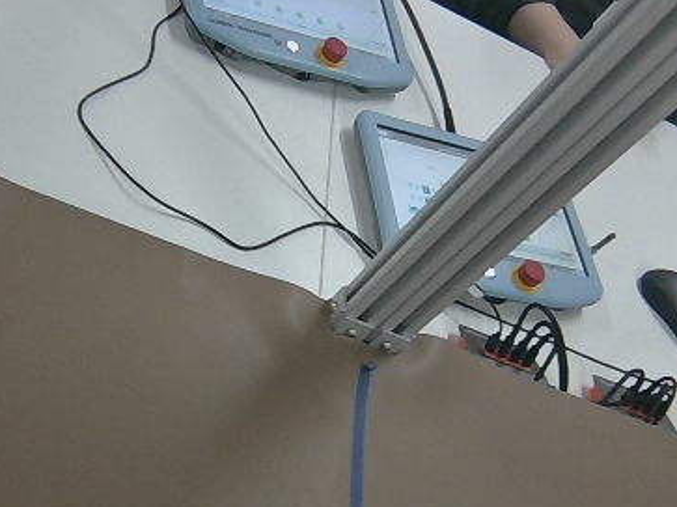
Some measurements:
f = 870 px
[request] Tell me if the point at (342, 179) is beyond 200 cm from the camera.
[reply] No.
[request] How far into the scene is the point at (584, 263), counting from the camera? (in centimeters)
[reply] About 106.6 cm.
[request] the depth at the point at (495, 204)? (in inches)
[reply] About 22.9 in.
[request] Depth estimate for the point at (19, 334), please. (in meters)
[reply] About 0.561 m.
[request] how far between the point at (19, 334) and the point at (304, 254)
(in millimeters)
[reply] About 379 mm.
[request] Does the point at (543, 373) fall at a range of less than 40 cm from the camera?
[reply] No.
